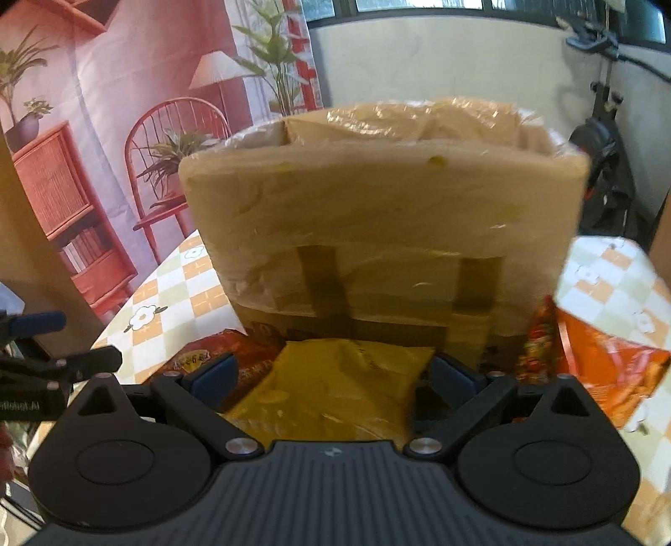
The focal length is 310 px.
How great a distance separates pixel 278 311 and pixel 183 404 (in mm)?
209

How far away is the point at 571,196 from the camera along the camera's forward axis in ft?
0.442

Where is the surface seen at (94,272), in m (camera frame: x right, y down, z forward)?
(-0.772, -0.022, 0.797)

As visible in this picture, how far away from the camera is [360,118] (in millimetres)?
332

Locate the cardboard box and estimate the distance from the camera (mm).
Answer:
[377,219], 186 mm

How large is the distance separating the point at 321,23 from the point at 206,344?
169.4cm

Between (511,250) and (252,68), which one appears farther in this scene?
(252,68)

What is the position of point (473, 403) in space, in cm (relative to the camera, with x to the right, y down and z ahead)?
(3.6, 3.2, 7.1)

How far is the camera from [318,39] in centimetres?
122.6

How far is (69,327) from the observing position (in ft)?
2.888

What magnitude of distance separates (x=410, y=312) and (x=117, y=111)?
1.007m

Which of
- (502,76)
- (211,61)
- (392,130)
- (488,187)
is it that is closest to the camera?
(488,187)

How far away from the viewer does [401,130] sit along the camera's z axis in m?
0.322

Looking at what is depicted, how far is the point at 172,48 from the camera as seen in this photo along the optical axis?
2.359 feet

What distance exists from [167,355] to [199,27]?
42.06 inches

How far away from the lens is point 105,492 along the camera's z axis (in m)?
0.034

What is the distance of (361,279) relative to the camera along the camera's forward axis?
0.726 feet

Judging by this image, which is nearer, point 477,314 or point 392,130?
point 477,314
